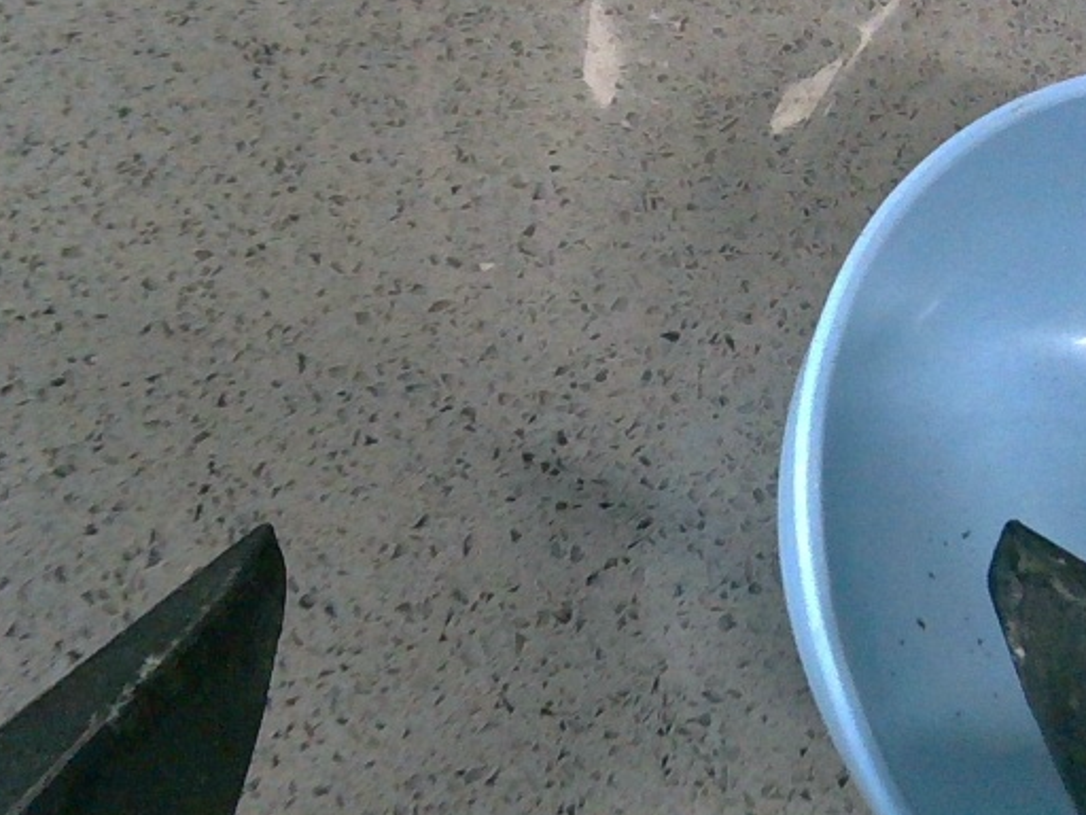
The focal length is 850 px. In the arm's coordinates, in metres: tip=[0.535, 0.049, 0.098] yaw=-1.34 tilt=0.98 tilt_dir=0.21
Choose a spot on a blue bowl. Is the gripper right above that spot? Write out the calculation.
Blue bowl: pixel (1019, 361)
Where the gripper would land: (585, 625)
Error right in the picture: about 0.085 m
Error up in the picture: about 0.050 m
Picture right, in the arm's axes = (cos(yaw), sin(yaw)) = (cos(-1.34), sin(-1.34)) = (0.229, -0.973)
Picture up, in the arm's axes = (-sin(yaw), cos(yaw)) = (0.973, 0.229)
Move = error right * picture right + error up * picture up = 0.085 * (0.229, -0.973) + 0.050 * (0.973, 0.229) = (0.068, -0.071) m
New position = tip + move = (0.535, 0.049) + (0.068, -0.071) = (0.603, -0.022) m
Length of the move = sqrt(0.068^2 + (-0.071)^2) = 0.098 m
Lined up (within 0.02 m)? 0.098 >= 0.02, so no
